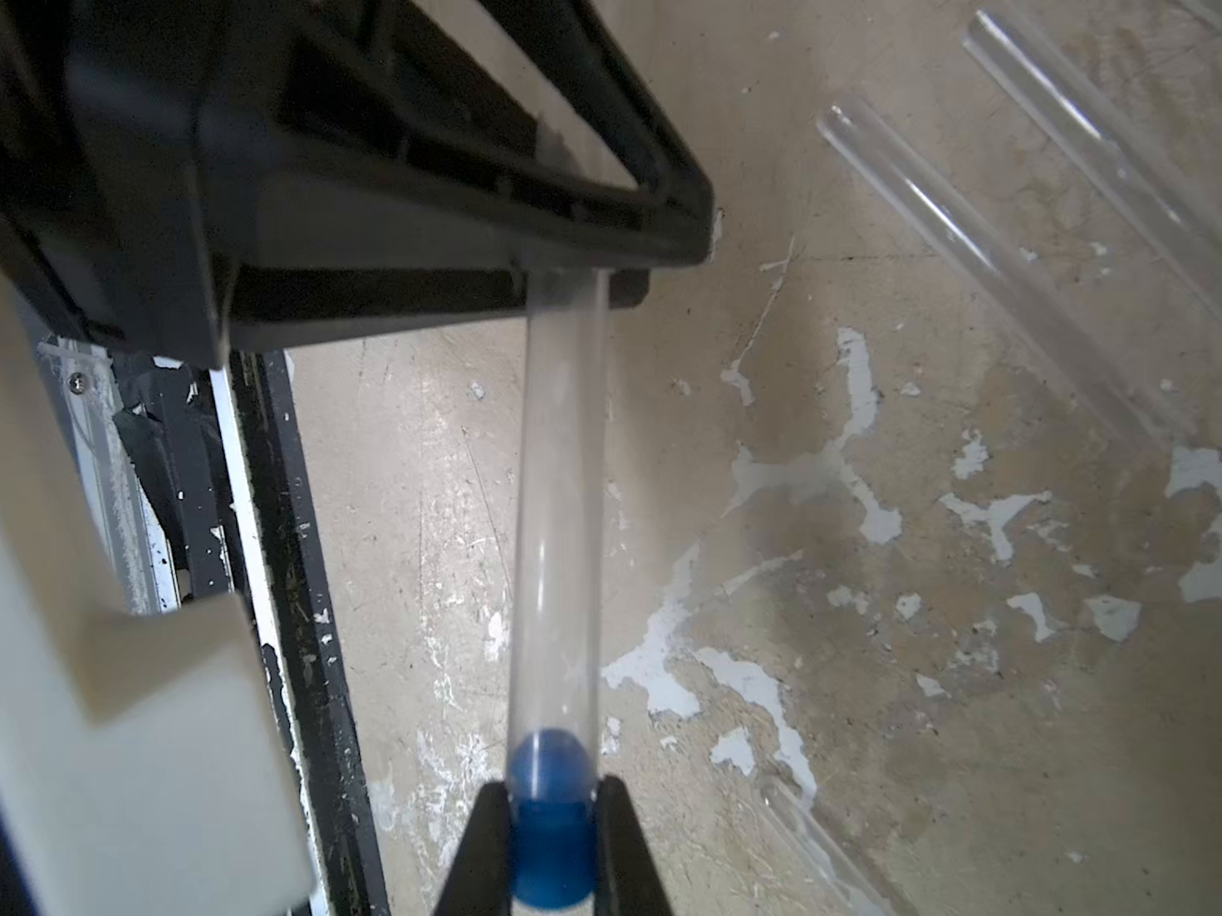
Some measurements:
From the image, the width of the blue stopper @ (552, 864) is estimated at 1.3 centimetres.
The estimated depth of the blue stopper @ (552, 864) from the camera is 8.1 centimetres.
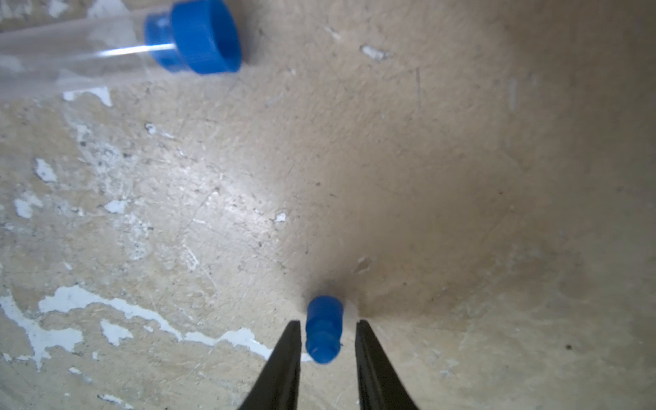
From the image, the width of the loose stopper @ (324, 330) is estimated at 1.5 centimetres.
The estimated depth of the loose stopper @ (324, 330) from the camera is 9.1 centimetres.
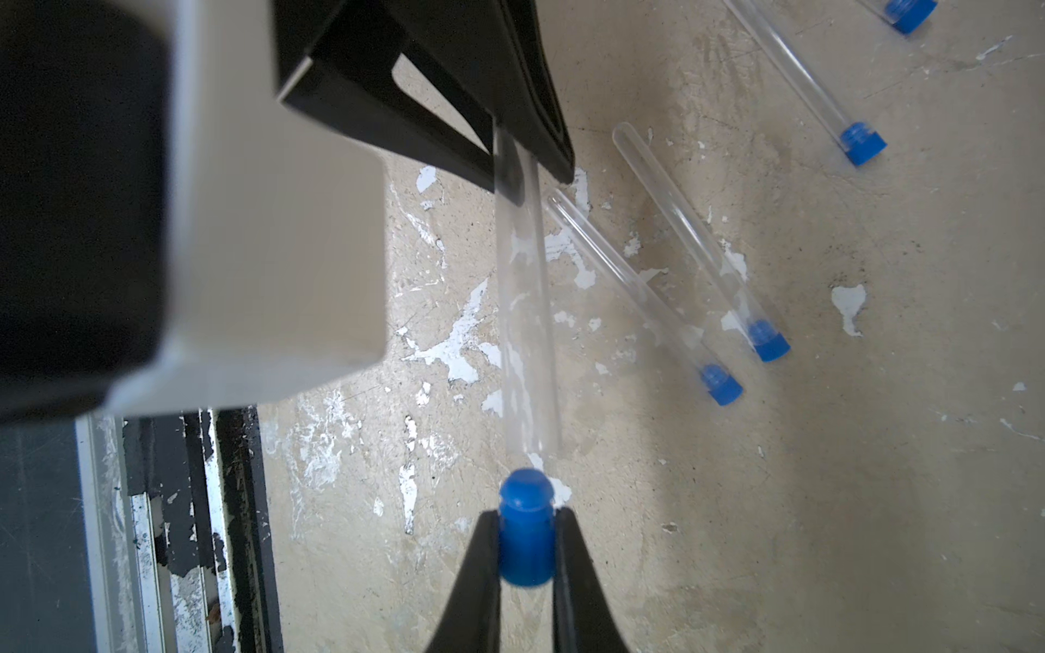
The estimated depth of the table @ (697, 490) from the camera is 22.6 centimetres.
